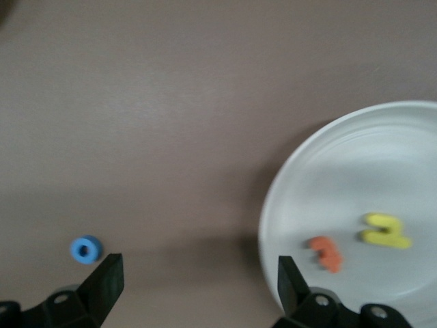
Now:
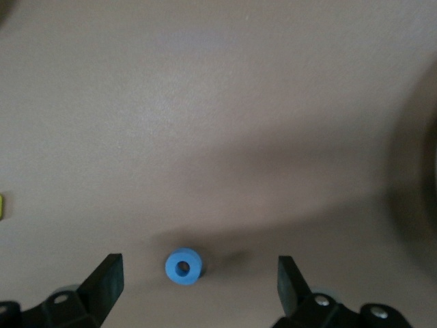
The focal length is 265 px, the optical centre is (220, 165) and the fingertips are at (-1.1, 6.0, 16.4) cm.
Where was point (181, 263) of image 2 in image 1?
[83, 246]
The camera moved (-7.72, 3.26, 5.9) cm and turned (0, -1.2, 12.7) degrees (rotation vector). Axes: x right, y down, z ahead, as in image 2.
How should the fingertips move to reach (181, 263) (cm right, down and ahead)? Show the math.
Match in image 1: (83, 246)
Lens distortion: small
Corrected for the turn = (83, 246) rotated by (0, 1.2, -12.7) degrees = (111, 272)
Disparity in x = 111 - 181 = -70 px
Pixels from centre = 111 - 220 = -109 px
Depth = (focal length * move right - pixels from centre * move ahead) / disparity = (265 * (-7.72) - (-109) * 5.9) / (-70) = (-2045.8 - (-643.1)) / (-70) = -1402.7 / (-70) = 20.0 cm
Right of the camera = (x - centre x) * depth / focal length = (181 - 220) * 20.0 / 265 = -2.9 cm
Down from the camera = (y - centre y) * depth / focal length = (263 - 165) * 20.0 / 265 = 7.4 cm
From the fingertips = (right, down, depth) - fingertips = (-2.9, 7.4, 20.0) - (-1.1, 6.0, 16.4) = (-1.8, 1.4, 3.6) cm
If I closed now, would that point be between the fingertips? no
